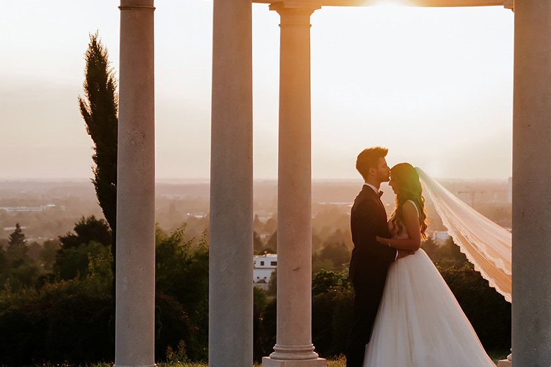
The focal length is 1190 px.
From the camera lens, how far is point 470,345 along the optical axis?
16.6 m

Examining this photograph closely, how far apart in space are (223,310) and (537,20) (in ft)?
16.9

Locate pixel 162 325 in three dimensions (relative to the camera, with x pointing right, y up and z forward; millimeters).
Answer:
(-2686, -3384, 29322)

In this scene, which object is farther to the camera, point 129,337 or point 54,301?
point 54,301

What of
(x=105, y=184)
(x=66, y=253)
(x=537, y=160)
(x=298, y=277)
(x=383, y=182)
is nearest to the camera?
(x=537, y=160)

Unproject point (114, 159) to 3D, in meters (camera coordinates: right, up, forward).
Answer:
(-3.58, 0.56, 27.18)

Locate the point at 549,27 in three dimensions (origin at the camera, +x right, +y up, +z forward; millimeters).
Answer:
(3284, 1864, 13976)

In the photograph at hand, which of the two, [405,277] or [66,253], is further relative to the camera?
[66,253]

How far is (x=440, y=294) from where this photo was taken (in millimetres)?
16782

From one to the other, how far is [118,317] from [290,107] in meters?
4.30

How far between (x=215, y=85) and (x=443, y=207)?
574 centimetres

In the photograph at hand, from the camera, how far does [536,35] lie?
13900 mm

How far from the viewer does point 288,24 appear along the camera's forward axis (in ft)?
63.3

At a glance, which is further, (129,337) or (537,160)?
(129,337)

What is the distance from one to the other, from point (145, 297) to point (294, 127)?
3.73m

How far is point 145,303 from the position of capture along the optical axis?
17451 millimetres

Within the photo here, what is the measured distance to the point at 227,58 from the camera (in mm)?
14478

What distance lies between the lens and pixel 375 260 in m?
16.9

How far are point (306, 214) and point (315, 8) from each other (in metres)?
3.37

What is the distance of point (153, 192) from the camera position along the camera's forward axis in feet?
57.3

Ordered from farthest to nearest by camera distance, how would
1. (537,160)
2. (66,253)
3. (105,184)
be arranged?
(66,253), (105,184), (537,160)

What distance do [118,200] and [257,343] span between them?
15477 mm

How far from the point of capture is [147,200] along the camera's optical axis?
56.8 ft
